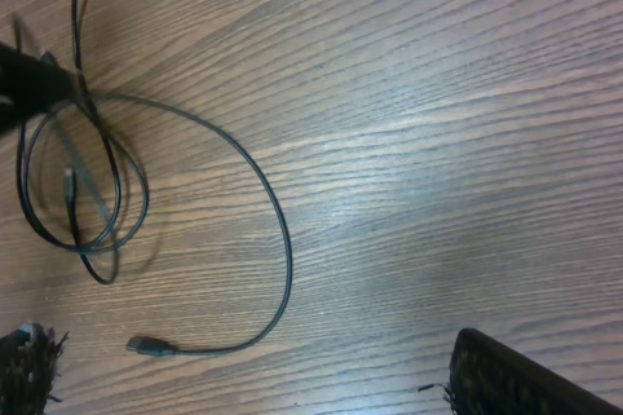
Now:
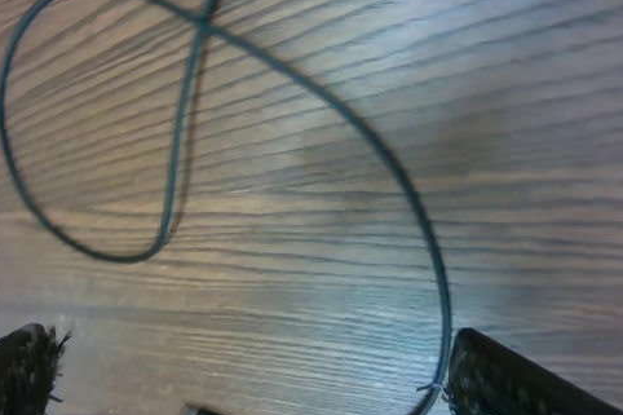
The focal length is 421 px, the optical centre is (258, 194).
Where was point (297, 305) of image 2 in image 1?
[203, 241]
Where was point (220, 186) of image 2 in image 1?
[157, 172]
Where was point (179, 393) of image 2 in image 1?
[129, 329]
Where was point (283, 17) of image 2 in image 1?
[188, 76]
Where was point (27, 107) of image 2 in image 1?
[40, 139]
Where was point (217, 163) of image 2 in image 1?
[155, 158]
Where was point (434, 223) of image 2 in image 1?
[270, 175]
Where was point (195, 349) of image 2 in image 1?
[141, 289]
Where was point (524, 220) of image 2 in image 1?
[311, 166]
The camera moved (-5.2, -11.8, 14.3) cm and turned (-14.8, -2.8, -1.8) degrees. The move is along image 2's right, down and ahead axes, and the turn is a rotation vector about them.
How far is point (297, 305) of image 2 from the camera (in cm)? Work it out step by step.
Same point in image 1: (203, 241)
Lens distortion: small
With the camera's turn undone = (203, 241) rotated by (14.8, 2.8, 1.8) degrees = (224, 130)
Parallax in y = 130 - 305 = -175 px
Pixels from centre = 130 - 194 = -64 px
Depth = (focal length · move down - pixels from centre · move ahead) / parallax = (421 · (-11.8) - (-64) · 14.3) / (-175) = (-4967.8 - (-915.2)) / (-175) = -4052.6 / (-175) = 23.2 cm
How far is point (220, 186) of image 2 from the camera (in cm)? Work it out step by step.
Same point in image 1: (157, 172)
Lens distortion: small
With the camera's turn undone = (157, 172) rotated by (14.8, 2.8, 1.8) degrees = (177, 57)
Parallax in y = 57 - 186 = -129 px
Pixels from centre = 57 - 194 = -137 px
Depth = (focal length · move down - pixels from centre · move ahead) / parallax = (421 · (-11.8) - (-137) · 14.3) / (-129) = (-4967.8 - (-1959.1)) / (-129) = -3008.7 / (-129) = 23.3 cm
